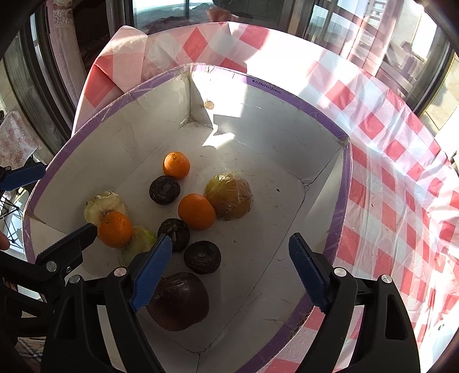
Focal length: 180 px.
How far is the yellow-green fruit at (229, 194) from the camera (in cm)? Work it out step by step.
Physical size: about 6.1 cm
Endpoints: (218, 174), (242, 216)
Size in the image = sqrt((242 - 218)^2 + (216 - 174)^2) = 48 px
Depth = focal length * physical size / size in the image = 180 * 6.1 / 48 = 22.9 cm
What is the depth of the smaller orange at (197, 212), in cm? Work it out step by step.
Physical size: about 4.6 cm
Endpoints: (183, 198), (210, 226)
Size in the image = sqrt((210 - 183)^2 + (226 - 198)^2) = 39 px
Depth = focal length * physical size / size in the image = 180 * 4.6 / 39 = 21.2 cm
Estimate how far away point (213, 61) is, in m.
0.298
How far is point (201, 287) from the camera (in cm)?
15.6
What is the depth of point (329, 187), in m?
0.172
